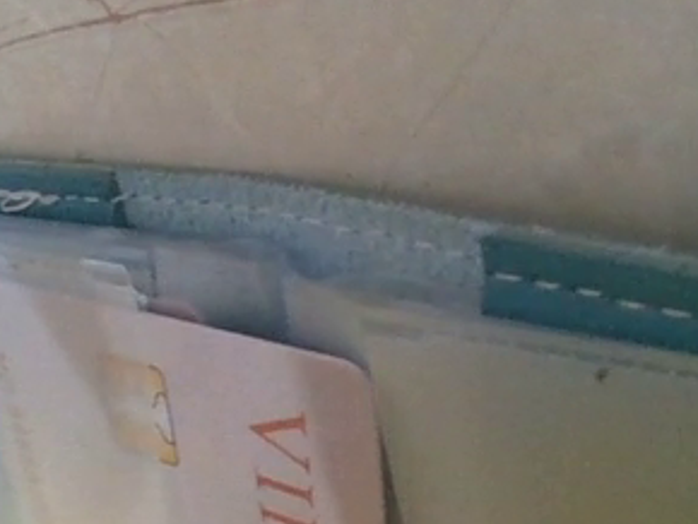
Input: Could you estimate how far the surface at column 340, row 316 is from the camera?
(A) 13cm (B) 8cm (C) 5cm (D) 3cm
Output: B
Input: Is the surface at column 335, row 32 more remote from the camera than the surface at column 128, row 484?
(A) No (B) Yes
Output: A
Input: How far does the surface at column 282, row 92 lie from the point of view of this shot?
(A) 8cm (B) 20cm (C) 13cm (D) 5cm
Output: A
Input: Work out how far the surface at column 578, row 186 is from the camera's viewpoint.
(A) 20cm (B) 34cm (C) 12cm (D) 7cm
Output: D
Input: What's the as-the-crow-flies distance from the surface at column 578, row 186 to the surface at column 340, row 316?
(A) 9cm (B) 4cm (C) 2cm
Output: C
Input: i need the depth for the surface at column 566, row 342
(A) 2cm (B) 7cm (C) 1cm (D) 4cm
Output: B
